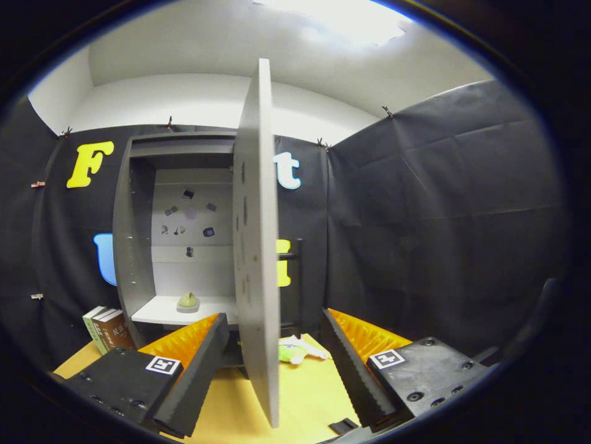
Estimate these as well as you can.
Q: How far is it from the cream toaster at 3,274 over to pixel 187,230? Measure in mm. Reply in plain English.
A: No cream toaster in view, so I can't say.
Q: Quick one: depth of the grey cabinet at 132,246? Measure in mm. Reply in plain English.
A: The depth of the grey cabinet at 132,246 is 482 mm.
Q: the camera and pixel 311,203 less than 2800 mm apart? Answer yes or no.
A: Yes
